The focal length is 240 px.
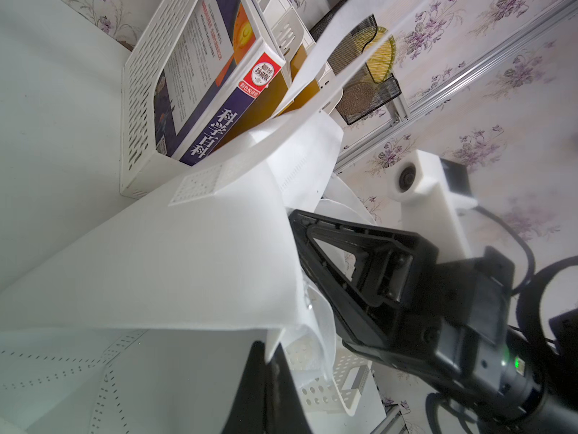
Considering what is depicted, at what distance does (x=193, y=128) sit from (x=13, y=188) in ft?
0.604

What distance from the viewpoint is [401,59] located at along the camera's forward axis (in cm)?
71.3

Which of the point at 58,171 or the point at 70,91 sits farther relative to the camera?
the point at 70,91

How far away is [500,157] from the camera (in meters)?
0.748

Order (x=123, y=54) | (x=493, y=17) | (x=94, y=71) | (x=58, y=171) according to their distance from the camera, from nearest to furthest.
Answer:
(x=58, y=171), (x=94, y=71), (x=123, y=54), (x=493, y=17)

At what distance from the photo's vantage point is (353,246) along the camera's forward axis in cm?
16.4

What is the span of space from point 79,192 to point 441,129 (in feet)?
3.162

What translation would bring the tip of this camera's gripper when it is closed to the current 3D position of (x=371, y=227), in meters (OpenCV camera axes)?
(0.059, -0.044, 0.060)

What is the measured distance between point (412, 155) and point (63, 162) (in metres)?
0.363

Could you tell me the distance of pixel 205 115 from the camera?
0.270 meters

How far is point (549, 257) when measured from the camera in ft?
2.171

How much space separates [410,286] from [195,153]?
0.269m

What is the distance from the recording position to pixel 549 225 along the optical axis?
673 millimetres

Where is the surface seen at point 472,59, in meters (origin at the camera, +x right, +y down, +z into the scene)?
(0.547, -0.443, 0.782)

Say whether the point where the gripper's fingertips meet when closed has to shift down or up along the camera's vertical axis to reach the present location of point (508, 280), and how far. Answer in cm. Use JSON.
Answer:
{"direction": "up", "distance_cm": 2.0}

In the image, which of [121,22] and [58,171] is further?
[121,22]

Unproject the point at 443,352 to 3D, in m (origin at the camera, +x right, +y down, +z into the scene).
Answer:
(0.066, 0.055, 0.112)

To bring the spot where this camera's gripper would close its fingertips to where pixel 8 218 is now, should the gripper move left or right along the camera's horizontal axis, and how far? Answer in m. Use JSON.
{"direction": "left", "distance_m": 0.253}

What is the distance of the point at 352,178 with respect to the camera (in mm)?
961

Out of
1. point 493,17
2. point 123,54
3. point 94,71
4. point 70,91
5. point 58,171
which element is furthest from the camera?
point 493,17

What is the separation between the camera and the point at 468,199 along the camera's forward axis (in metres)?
0.172

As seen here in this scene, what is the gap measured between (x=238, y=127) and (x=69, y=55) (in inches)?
11.18

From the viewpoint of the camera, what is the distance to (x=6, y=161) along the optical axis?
8.57 inches

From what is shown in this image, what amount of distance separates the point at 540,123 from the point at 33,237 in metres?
1.079

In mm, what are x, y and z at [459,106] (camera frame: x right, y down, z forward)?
(537, -328, 822)

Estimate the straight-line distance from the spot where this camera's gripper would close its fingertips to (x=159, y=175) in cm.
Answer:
27.4

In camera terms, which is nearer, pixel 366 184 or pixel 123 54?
pixel 123 54
